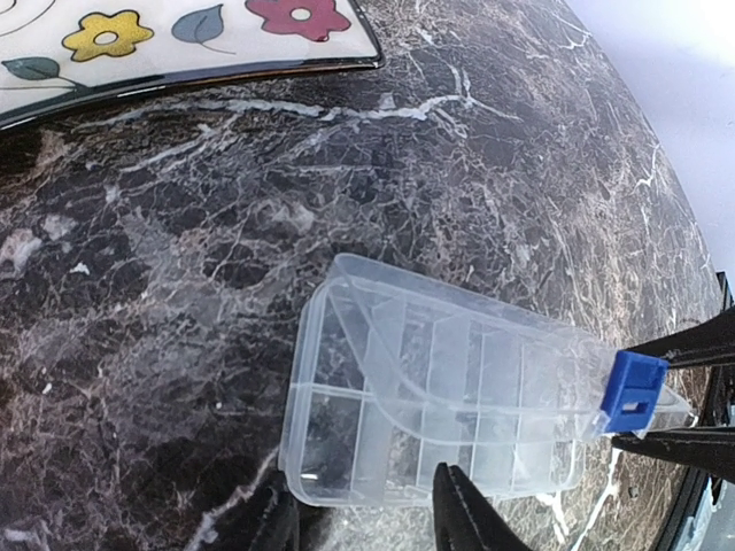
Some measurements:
Looking at this photo, what's the depth of the spot at column 418, row 489? A rough figure will do. Answer in a sentence.
From the lens, the spot at column 418, row 489 is about 12 cm away.

What's the distance between the spot at column 63, row 191 and the spot at column 418, row 489? A rough figure will do. Answer in a sentence.
Measured point to point, the spot at column 63, row 191 and the spot at column 418, row 489 are 15 cm apart.

What's the z-distance of the spot at column 502, row 76 from the camera? A rough figure will do. Answer in a sentence.
The spot at column 502, row 76 has a depth from the camera of 22 cm.

